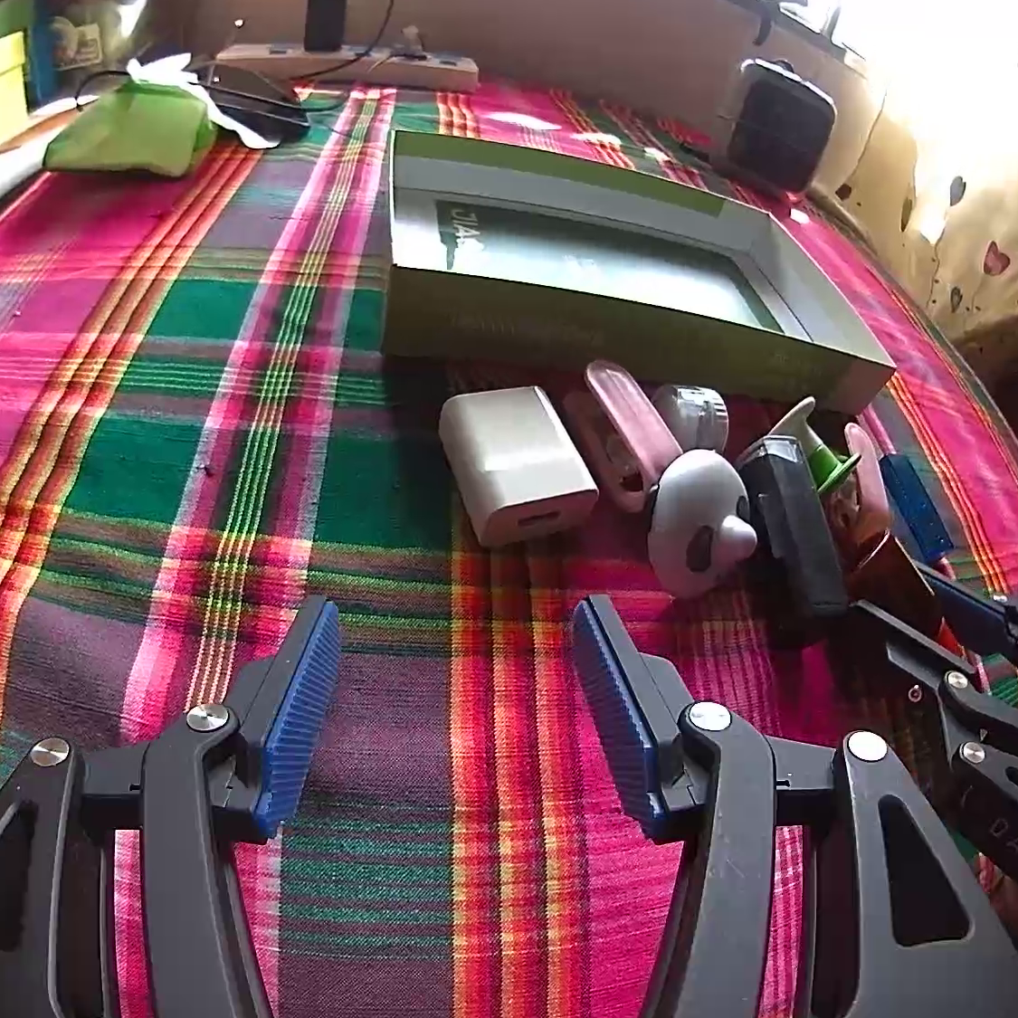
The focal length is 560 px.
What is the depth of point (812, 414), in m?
0.221
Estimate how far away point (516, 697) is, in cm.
12.6
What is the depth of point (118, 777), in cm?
6.3
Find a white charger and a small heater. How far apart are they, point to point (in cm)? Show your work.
White charger: at (522, 476), depth ≈ 14.3 cm
Small heater: at (778, 121), depth ≈ 39.1 cm
Difference across the image ≈ 44.3 cm
Depth difference = 39.1 - 14.3 = 24.8 cm
Straight-line distance = √(difference across the image² + depth difference²) = √(44.3² + 24.8²) = 50.8 cm
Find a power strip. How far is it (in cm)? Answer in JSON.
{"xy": [436, 72], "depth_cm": 43.6}
